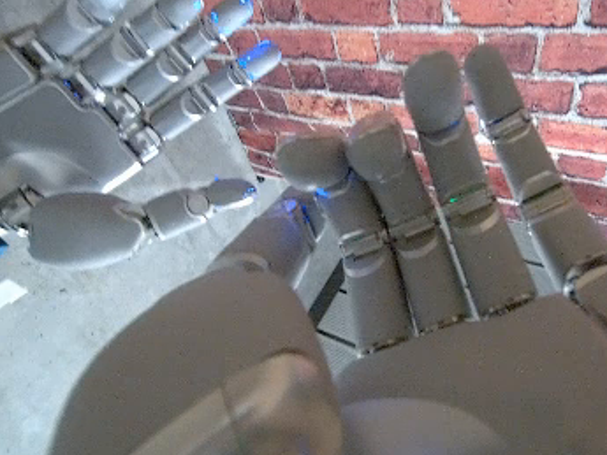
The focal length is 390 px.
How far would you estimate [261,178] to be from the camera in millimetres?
1324

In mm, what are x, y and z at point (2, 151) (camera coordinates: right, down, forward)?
(-163, -39, 260)

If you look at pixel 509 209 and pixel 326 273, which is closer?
pixel 509 209

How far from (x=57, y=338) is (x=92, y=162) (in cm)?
85.9

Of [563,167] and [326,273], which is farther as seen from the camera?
[326,273]

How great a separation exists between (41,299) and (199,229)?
1.248ft

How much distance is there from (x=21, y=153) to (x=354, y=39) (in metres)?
0.61

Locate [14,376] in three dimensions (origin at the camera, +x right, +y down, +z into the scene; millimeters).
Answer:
(-571, 282, 948)

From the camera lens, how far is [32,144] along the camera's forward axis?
259 mm

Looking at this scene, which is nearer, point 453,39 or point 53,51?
point 53,51

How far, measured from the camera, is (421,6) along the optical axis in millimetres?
608

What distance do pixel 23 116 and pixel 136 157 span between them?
0.181 feet

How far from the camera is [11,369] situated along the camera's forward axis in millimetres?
940

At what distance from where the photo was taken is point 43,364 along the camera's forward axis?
0.98 metres

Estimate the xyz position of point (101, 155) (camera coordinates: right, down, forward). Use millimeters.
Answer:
(-118, -40, 270)

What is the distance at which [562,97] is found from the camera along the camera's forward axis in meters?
0.56

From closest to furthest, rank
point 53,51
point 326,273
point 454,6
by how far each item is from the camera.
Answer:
point 53,51 < point 454,6 < point 326,273

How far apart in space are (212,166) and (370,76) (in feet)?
1.92

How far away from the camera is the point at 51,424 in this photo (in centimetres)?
102.3

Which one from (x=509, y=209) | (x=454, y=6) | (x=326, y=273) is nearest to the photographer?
(x=454, y=6)

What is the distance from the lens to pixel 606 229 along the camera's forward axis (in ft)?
2.14

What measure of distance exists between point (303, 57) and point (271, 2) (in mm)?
107

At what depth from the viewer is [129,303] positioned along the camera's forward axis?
109.9 centimetres
